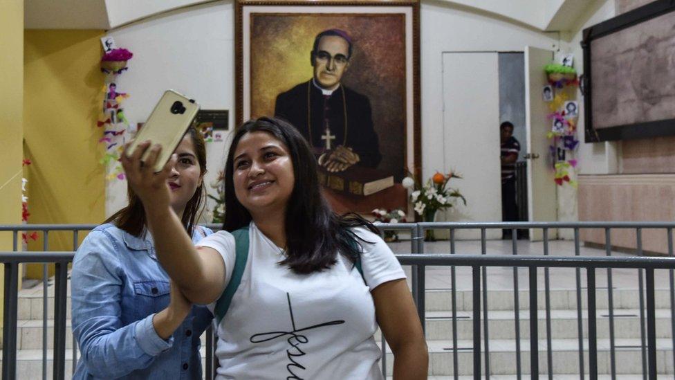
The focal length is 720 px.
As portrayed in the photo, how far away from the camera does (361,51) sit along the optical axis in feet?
33.6

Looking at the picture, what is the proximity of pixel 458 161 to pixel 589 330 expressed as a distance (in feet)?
26.8

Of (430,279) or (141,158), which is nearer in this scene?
(141,158)

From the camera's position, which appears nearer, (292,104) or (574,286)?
(574,286)

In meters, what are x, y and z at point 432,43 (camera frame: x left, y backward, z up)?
(-1.37, -10.37, 2.11)

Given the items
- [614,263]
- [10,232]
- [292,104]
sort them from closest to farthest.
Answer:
1. [614,263]
2. [10,232]
3. [292,104]

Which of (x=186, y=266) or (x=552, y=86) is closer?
(x=186, y=266)

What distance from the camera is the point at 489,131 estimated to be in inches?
407

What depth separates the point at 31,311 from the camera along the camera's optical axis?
232 inches

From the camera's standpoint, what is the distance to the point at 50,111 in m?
9.59

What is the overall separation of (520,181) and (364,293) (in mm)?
9155

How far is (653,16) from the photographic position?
802 centimetres

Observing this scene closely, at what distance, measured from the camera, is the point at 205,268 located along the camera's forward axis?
4.95 feet

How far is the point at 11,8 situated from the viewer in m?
6.23

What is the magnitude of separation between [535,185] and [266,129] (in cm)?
867

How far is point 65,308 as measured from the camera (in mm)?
2215

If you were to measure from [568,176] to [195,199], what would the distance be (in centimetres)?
896

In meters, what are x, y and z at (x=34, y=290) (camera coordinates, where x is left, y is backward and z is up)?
(2.71, -6.42, -0.90)

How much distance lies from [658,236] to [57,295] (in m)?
6.92

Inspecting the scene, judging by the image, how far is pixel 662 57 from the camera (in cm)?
788

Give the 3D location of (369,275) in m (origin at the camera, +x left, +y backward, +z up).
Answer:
(-0.08, -1.71, -0.20)

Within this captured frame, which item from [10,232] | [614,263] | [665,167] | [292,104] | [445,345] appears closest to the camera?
[614,263]

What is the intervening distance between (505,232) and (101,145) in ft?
19.1
